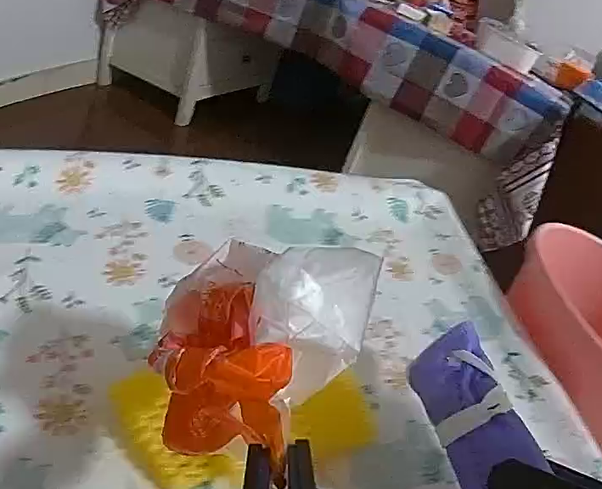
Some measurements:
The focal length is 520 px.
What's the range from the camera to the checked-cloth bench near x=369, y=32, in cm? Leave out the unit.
109.7
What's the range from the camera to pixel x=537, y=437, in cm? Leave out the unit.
26.4
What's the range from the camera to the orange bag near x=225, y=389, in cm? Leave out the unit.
11.9
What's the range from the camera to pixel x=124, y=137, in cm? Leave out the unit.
135.7
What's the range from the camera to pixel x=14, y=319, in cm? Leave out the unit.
21.4
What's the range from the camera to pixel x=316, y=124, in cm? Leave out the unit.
179.8
